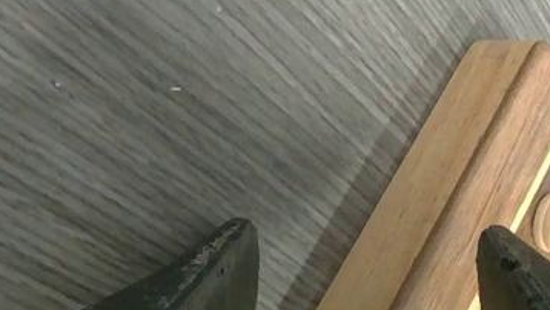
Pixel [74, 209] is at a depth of 13 cm.
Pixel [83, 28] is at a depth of 13 cm.
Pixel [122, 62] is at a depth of 13 cm.
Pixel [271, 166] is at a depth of 16 cm.
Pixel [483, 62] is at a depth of 18 cm.
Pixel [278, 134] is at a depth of 16 cm.
